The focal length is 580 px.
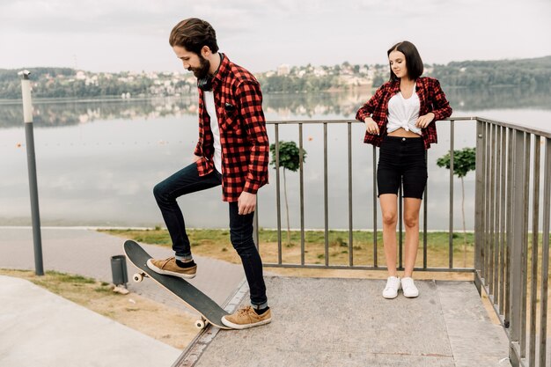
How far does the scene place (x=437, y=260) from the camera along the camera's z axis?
1190 cm

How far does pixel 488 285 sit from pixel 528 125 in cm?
126

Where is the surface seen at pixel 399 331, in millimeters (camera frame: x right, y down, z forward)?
(593, 709, 2797)

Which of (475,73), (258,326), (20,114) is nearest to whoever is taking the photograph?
(258,326)

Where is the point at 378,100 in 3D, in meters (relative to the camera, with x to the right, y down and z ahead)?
(0.57, -0.45, 3.20)

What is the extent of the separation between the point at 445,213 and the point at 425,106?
79.4 feet

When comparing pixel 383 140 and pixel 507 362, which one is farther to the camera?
pixel 383 140

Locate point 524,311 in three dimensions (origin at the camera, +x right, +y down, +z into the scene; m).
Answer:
(1.00, 0.52, 2.35)

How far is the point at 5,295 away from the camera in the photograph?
6.69 meters

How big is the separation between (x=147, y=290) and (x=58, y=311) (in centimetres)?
272

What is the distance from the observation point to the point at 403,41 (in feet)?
10.1

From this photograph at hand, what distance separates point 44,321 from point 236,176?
13.5 ft

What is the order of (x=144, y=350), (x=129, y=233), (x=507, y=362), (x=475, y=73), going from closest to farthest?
1. (x=507, y=362)
2. (x=144, y=350)
3. (x=129, y=233)
4. (x=475, y=73)

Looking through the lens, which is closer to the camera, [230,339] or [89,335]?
[230,339]

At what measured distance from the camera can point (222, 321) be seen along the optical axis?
2.86 metres

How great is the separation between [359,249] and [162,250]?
4.66 meters

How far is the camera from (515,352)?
238 cm

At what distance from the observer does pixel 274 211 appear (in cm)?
2309

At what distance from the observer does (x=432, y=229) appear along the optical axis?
19.2m

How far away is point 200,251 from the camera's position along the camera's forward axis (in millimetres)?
12992

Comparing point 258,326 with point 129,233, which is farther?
point 129,233

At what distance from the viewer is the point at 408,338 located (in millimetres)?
2711

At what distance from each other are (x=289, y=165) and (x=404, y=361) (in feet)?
34.7
